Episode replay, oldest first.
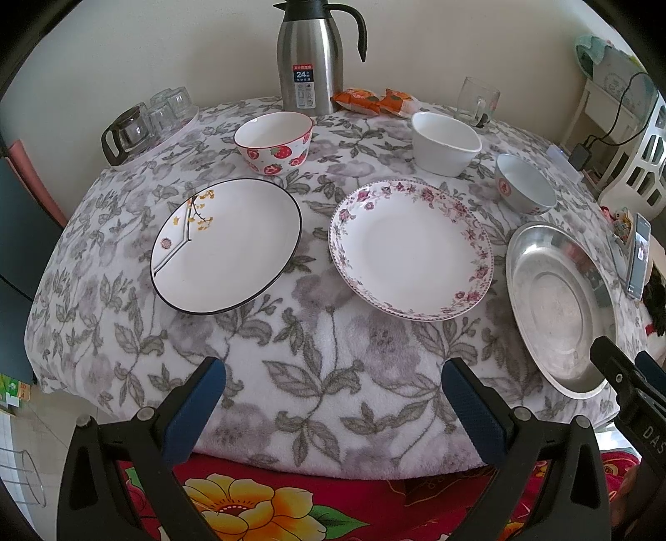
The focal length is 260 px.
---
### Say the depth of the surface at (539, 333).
8.7 in

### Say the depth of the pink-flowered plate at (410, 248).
10.6 in

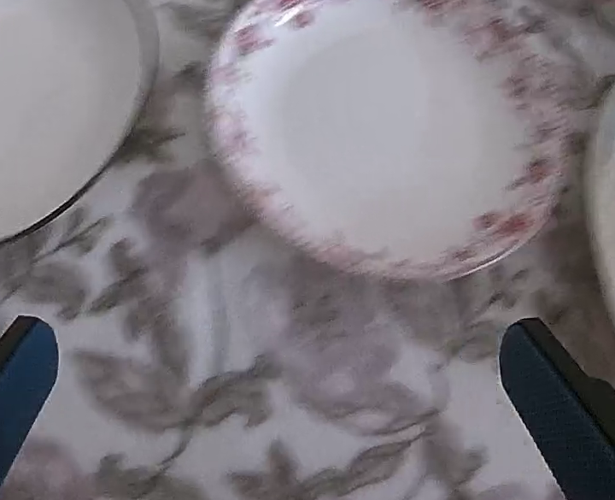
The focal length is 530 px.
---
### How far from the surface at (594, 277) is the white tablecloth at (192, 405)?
8.2 in

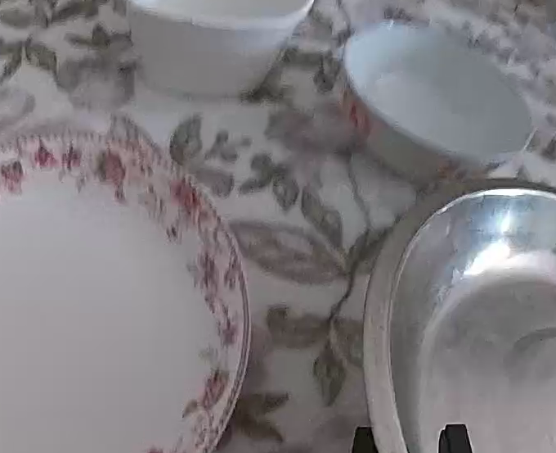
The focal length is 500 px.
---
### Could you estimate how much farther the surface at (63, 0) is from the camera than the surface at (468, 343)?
6.6 in

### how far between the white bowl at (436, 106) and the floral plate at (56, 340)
9.8 in

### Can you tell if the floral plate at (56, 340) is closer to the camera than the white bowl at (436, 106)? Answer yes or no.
Yes

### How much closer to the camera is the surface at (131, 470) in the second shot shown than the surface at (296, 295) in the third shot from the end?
2.0 in

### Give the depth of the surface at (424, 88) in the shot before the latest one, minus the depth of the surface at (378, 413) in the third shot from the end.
2.8 in

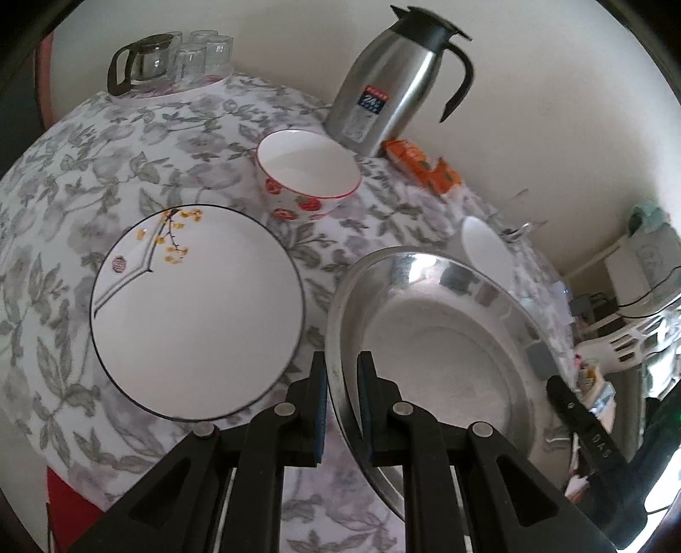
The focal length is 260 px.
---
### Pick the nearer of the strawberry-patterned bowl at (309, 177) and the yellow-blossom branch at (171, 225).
The yellow-blossom branch

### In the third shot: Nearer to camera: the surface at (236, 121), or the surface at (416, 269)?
The surface at (416, 269)

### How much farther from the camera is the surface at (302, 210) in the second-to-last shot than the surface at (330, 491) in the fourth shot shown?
3.0 in

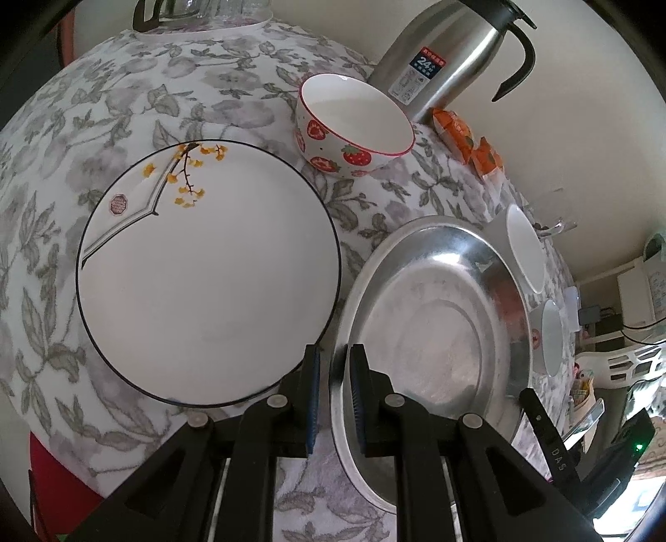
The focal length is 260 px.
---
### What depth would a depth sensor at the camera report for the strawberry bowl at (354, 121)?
9.5 in

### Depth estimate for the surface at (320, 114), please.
9.3 in

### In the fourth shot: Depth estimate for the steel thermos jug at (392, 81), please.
10.7 in

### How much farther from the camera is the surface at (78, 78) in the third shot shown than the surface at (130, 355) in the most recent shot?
6.8 in

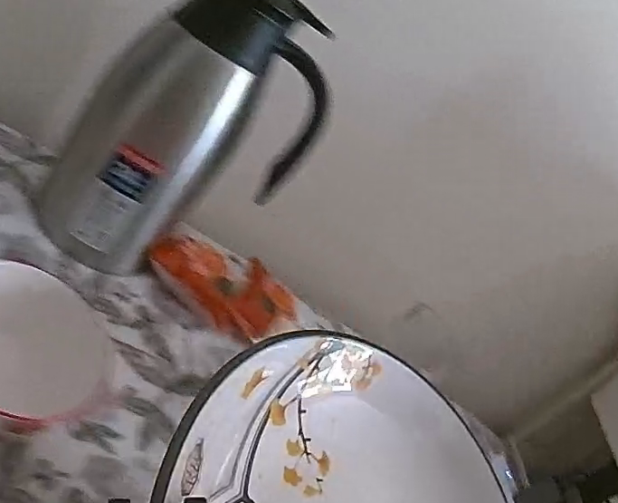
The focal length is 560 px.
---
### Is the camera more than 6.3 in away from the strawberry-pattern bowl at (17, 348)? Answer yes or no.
Yes

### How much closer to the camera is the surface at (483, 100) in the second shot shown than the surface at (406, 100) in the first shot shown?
4.8 in

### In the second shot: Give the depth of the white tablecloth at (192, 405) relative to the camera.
8.4 in

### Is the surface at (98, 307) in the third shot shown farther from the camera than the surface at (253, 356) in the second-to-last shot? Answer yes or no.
Yes

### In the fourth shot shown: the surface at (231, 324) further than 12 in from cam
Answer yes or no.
No

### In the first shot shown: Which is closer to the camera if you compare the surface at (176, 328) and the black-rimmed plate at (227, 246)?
The surface at (176, 328)

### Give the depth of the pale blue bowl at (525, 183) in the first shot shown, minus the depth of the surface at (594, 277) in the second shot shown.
2.1 in

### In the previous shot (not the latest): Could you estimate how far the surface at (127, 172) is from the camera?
4.9 in

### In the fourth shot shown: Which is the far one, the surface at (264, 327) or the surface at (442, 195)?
The surface at (442, 195)

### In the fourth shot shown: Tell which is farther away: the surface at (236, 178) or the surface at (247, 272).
The surface at (236, 178)

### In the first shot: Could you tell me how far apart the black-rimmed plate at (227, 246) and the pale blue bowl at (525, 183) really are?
17.9 in

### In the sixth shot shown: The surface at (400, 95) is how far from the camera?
23.3 in

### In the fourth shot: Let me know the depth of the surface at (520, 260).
18.8 in

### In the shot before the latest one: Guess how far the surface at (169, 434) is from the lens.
5.0 in

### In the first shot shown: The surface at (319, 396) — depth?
8.1 in

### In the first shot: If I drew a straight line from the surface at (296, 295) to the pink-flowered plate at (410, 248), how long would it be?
5.2 in

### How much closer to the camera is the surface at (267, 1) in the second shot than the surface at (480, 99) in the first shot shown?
3.1 in

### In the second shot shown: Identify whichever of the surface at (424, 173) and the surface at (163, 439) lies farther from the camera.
The surface at (424, 173)

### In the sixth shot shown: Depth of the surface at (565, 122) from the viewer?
24.8 in

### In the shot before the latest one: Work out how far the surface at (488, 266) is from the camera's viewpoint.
8.1 in

